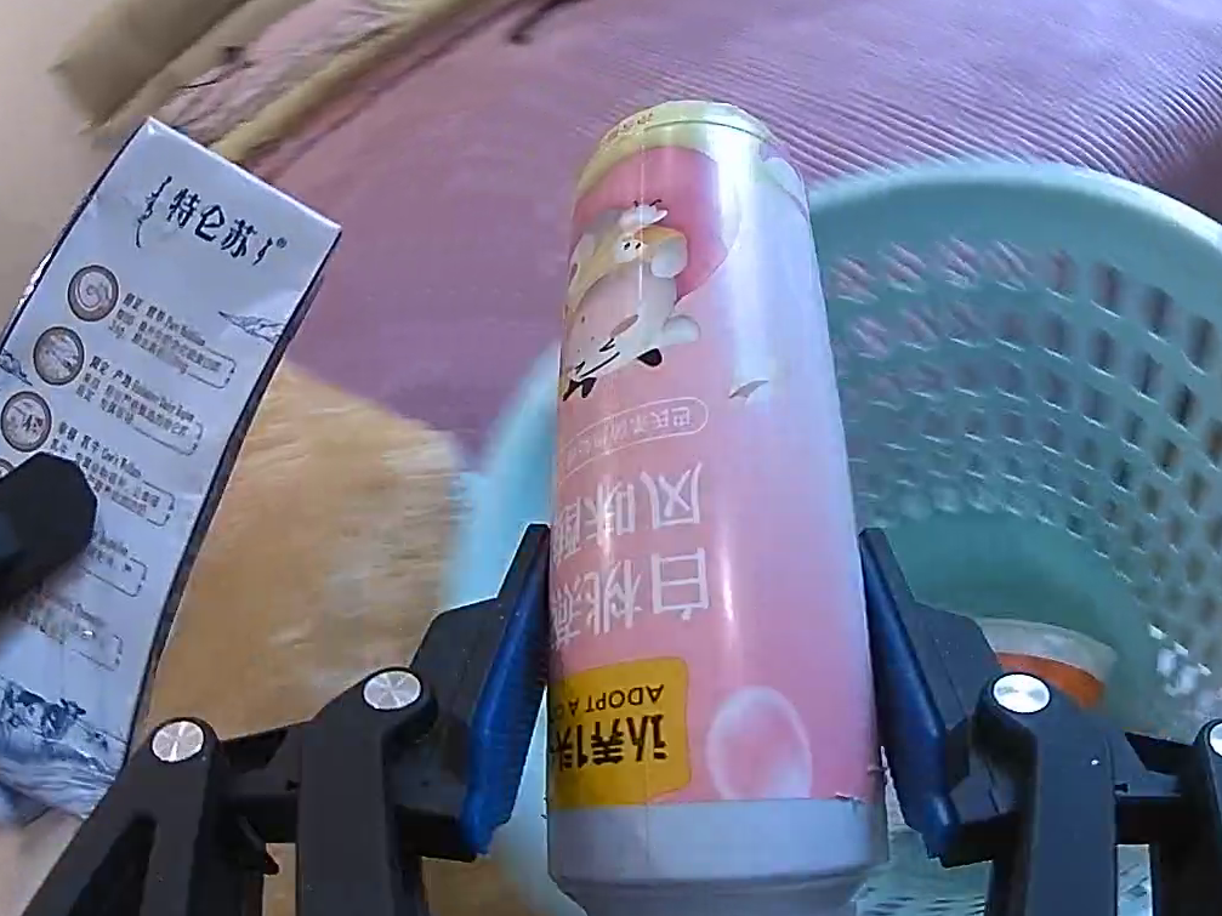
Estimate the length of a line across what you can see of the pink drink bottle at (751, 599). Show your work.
True span: about 4.4 cm
Opposite edges: (550, 604), (864, 597)
Span in pixels = sqrt((864 - 550)^2 + (604 - 597)^2) = 314 px
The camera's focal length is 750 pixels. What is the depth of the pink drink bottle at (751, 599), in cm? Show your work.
Depth = focal length * true span / span in pixels = 750 * 4.4 / 314 = 10.5 cm
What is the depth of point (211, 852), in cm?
5.2
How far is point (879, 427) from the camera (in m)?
0.314
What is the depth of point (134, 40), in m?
1.404
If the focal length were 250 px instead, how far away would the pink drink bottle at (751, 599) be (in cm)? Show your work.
Depth = focal length * true span / span in pixels = 250 * 4.4 / 314 = 3.5 cm
